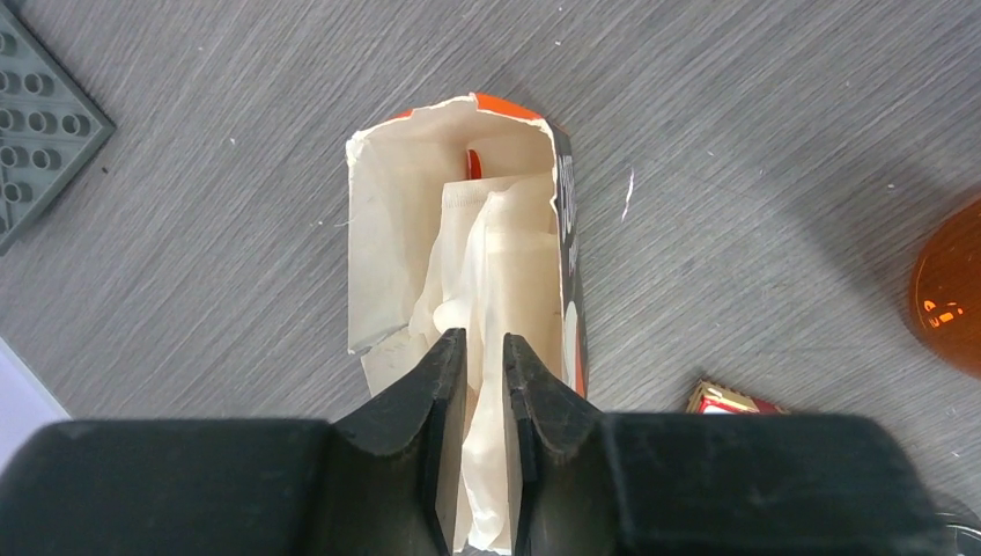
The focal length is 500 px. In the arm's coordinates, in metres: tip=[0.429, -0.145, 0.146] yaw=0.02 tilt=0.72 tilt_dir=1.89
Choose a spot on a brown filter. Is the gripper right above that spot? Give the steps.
Brown filter: pixel (945, 289)
Where the gripper would land: (487, 335)
Offset right in the picture ≈ 0.179 m
Offset up in the picture ≈ -0.001 m
Picture right, in the arm's axes = (cos(yaw), sin(yaw)) = (cos(0.02), sin(0.02)) = (1.000, 0.020)
Picture up, in the arm's axes = (-sin(yaw), cos(yaw)) = (-0.020, 1.000)
Move = offset right × picture right + offset up × picture up = 0.179 × (1.000, 0.020) + (-0.001) × (-0.020, 1.000) = (0.179, 0.003) m
Goal = tip + move = (0.429, -0.145) + (0.179, 0.003) = (0.608, -0.142) m
Length of the move = √(0.179² + 0.003²) = 0.179 m
Lined up (within 0.02 m)? 0.179 ≥ 0.02, so no
